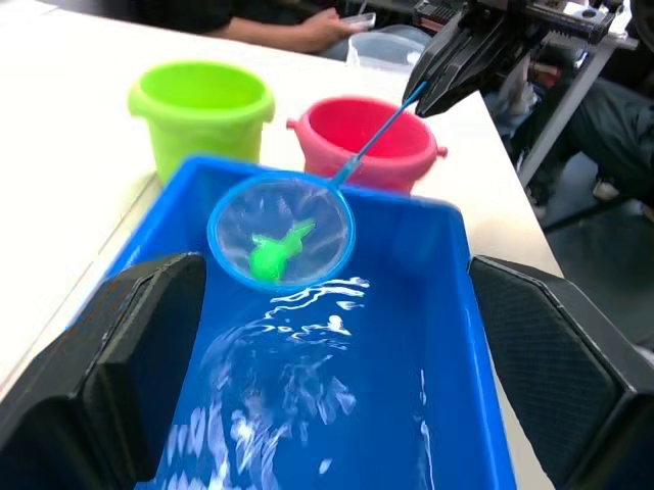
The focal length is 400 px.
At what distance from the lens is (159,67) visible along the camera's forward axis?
341mm

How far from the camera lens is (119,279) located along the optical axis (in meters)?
0.073

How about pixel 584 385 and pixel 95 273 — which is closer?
pixel 584 385

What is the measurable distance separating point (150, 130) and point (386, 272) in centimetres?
21.3

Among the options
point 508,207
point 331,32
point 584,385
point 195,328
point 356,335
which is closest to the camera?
point 584,385

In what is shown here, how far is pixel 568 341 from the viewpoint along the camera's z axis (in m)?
0.064

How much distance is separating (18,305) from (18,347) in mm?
36

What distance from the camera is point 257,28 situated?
0.978 metres

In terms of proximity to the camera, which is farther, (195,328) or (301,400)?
(301,400)

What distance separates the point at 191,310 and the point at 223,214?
11.4 cm

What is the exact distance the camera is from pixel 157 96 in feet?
1.131

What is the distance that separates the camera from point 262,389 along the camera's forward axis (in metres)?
0.229

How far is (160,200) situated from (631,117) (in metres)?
1.232

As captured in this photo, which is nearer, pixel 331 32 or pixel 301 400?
pixel 301 400

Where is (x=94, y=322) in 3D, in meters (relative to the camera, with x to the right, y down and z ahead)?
(-0.036, 0.012, 0.063)

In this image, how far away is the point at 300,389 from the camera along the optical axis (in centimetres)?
23.2

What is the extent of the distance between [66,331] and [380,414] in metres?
0.197

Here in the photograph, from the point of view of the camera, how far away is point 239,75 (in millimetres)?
359

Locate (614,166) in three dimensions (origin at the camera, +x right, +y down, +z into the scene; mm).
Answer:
(787, -215, 1068)

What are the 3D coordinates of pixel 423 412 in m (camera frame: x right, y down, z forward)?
(0.057, 0.095, 0.228)

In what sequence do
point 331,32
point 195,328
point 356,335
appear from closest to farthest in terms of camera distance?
point 195,328 → point 356,335 → point 331,32

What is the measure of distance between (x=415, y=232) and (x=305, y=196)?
0.307ft

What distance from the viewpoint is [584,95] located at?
106.7 cm
